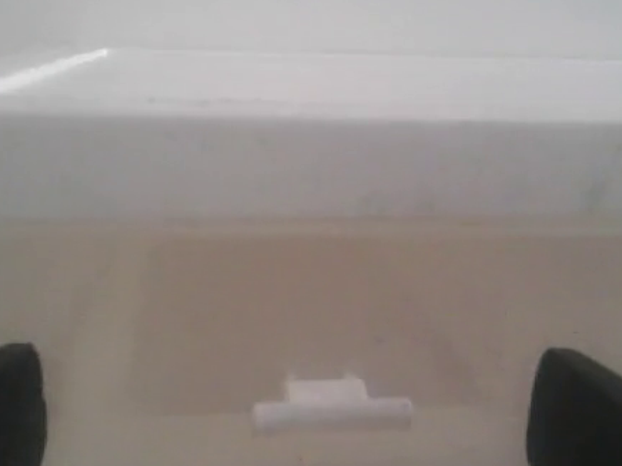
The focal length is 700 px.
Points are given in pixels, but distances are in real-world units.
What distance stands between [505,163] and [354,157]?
0.026 meters

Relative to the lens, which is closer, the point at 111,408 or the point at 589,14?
the point at 111,408

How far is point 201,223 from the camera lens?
4.52 inches

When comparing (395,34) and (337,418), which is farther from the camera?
(395,34)

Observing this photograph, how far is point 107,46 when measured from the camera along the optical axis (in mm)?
335

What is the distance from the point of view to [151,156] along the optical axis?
10.9 cm

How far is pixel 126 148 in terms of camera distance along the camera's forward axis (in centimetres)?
10.8

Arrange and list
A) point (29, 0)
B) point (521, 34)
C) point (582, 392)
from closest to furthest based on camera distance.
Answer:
point (582, 392), point (29, 0), point (521, 34)

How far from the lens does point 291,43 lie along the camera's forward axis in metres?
0.348

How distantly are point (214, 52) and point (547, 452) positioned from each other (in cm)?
27.0

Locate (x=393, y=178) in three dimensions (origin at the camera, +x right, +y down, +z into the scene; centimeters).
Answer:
(1.4, -0.9, 11.8)

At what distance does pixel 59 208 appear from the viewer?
0.109 m

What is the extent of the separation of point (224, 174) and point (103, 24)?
0.826ft

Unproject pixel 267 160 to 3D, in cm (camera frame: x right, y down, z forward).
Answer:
(-0.7, -1.2, 11.3)

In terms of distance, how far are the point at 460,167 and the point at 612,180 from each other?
0.028 meters

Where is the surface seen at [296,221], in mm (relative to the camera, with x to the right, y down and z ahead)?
(-3, -2, 117)

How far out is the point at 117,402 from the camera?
140 mm

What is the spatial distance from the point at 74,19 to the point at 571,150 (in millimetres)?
273

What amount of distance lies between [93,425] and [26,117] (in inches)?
2.62

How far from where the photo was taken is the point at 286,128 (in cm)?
11.2

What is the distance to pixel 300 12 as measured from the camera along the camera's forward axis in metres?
0.344

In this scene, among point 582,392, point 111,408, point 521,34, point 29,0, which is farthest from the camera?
point 521,34

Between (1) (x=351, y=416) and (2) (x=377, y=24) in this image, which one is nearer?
(1) (x=351, y=416)
